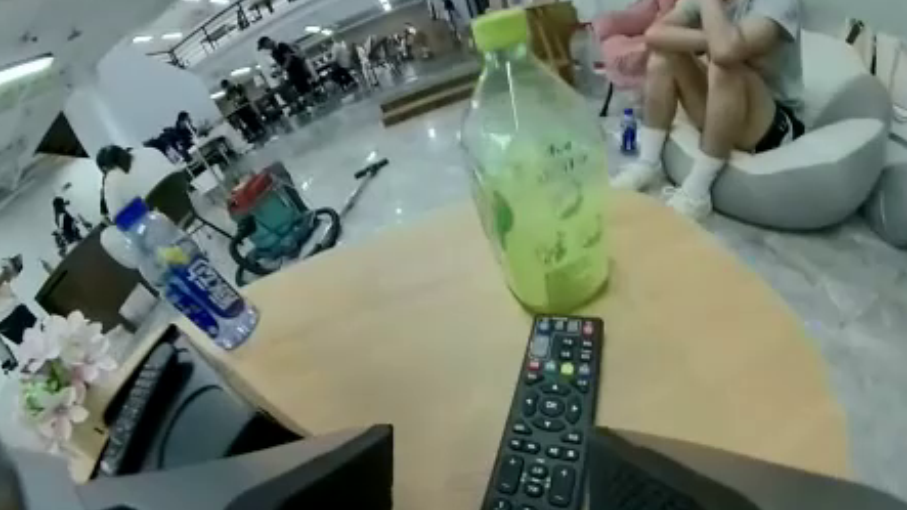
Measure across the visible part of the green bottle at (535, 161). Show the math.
Physical span ~ 7.9 cm
Opposite edges: (470, 175), (604, 148)
Span in the image = sqrt((604 - 470)**2 + (175 - 148)**2) = 137 px
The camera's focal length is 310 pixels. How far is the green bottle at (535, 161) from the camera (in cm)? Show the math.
Depth = focal length * physical span / span in the image = 310 * 7.9 / 137 = 17.9 cm
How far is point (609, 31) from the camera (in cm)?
129.7
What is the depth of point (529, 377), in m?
0.185
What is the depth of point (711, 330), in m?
0.191
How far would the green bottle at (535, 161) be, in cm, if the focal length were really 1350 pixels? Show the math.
Depth = focal length * physical span / span in the image = 1350 * 7.9 / 137 = 77.8 cm
